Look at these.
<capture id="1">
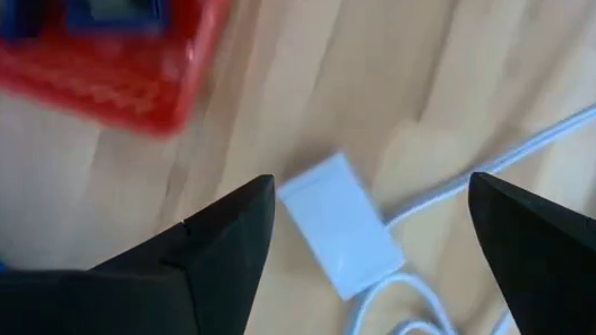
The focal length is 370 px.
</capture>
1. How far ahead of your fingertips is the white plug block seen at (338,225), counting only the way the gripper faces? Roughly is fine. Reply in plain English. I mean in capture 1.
Only counting the approach direction, the white plug block seen at (338,225) is forward of the fingertip plane by 5 cm.
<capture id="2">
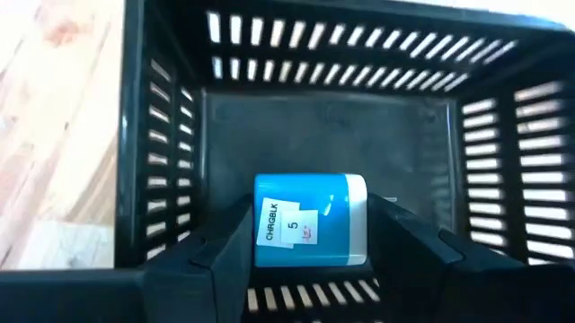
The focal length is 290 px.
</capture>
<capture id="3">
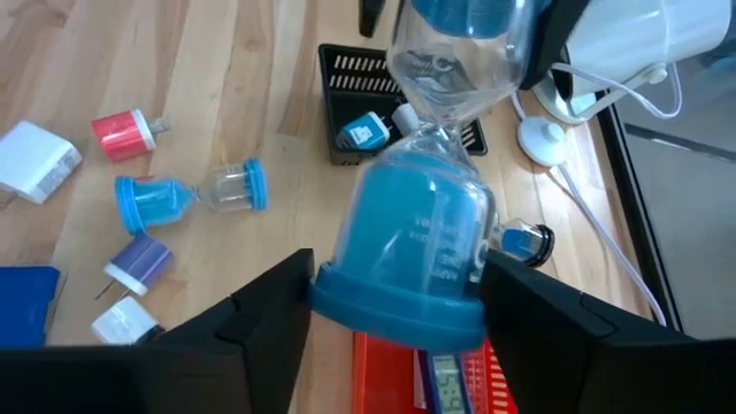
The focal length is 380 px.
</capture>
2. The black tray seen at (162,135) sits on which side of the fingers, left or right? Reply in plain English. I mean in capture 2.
To reach the black tray seen at (162,135), the hand has to go left.
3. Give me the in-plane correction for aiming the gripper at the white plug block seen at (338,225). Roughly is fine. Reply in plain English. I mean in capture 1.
Along its own axes, the gripper should go toward the white plug block seen at (338,225) by 1 cm left and 5 cm down.
